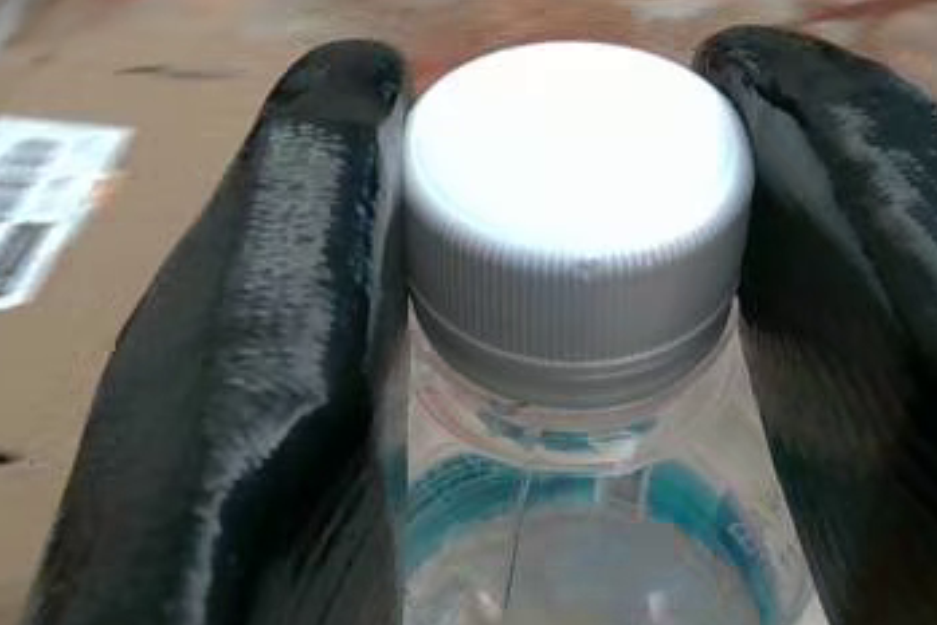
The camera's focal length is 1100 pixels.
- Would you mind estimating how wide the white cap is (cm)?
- 2.4 centimetres
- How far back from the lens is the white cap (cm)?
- 8.0 centimetres
